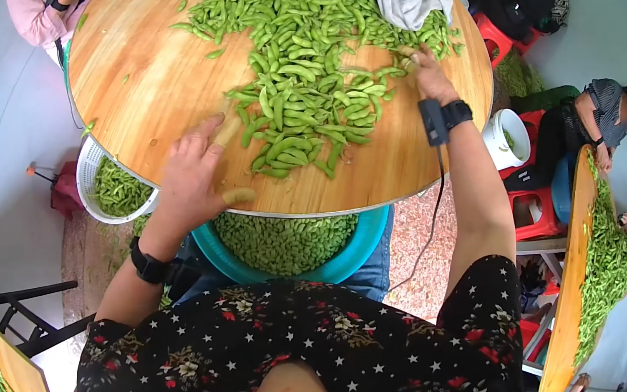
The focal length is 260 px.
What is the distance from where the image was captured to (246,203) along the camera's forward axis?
336mm

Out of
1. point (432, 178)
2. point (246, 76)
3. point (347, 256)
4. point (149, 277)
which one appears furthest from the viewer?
point (347, 256)

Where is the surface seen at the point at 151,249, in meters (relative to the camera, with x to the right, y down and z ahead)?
(-0.203, 0.071, 0.272)

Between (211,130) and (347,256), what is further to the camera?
(347,256)

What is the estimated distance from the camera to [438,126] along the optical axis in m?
0.333

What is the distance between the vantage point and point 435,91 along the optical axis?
1.170 feet

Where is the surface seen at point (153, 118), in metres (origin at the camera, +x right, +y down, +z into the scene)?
(-0.250, -0.119, 0.331)

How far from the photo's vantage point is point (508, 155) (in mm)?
1005

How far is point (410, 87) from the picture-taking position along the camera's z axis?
43.1 centimetres

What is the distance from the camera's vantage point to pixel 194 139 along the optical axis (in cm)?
28.6

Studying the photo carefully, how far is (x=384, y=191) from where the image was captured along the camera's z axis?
1.263ft

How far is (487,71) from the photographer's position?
51.6cm

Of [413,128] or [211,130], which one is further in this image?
[413,128]

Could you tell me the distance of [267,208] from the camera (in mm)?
347

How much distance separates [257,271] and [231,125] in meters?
0.338

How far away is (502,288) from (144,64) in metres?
0.614

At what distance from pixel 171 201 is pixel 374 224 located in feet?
1.327

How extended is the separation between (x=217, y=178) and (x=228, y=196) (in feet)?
0.134

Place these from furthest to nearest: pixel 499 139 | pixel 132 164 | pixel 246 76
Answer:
pixel 499 139, pixel 246 76, pixel 132 164

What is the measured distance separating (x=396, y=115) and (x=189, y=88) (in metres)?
0.352

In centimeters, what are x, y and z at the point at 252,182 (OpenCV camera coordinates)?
(-8.5, -1.9, 34.8)

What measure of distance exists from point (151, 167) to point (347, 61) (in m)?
0.379

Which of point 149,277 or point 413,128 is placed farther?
point 413,128
